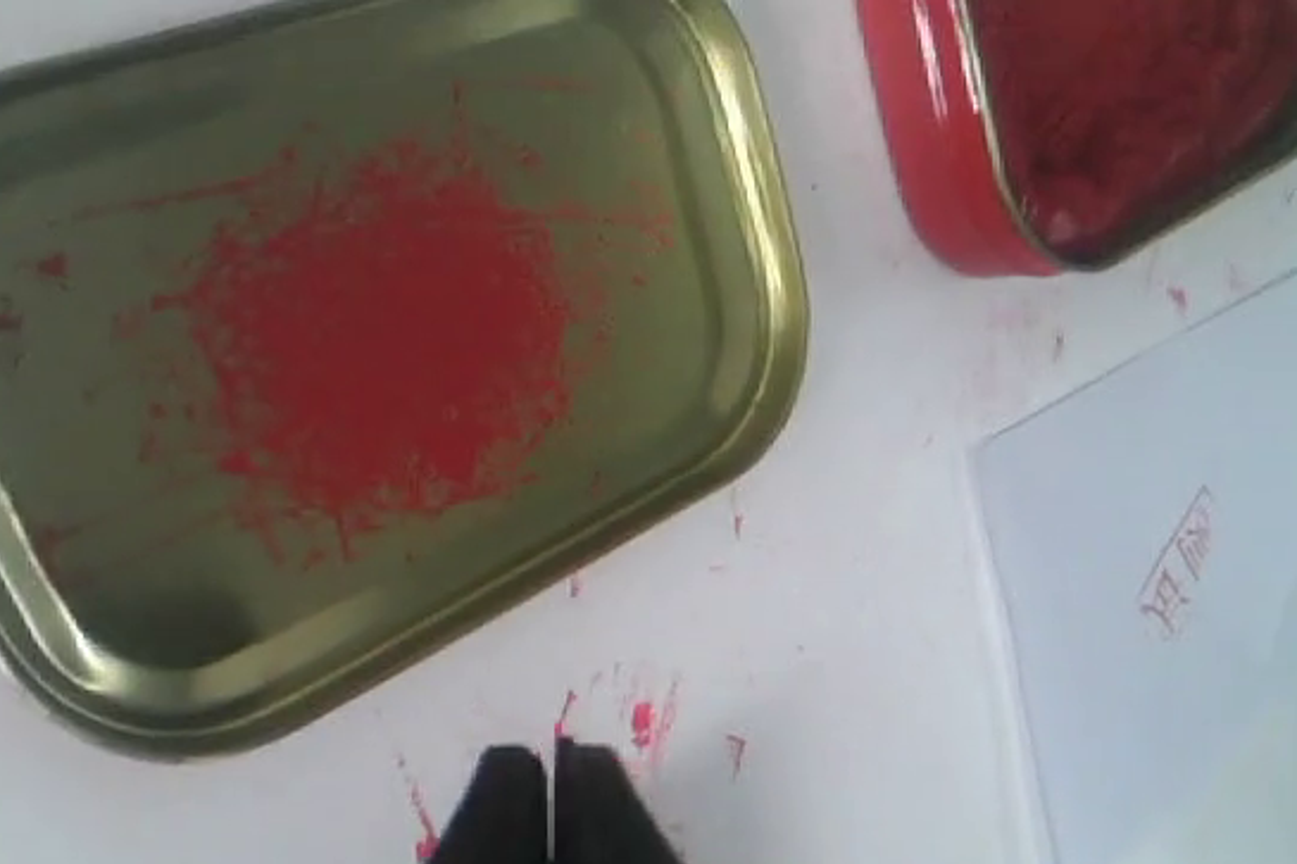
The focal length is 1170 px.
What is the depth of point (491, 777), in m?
0.106
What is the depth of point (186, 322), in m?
0.154
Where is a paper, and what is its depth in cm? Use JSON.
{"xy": [1141, 501], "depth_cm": 26.7}
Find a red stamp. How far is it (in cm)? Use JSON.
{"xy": [1167, 596], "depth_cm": 27.4}
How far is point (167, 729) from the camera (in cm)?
15.5
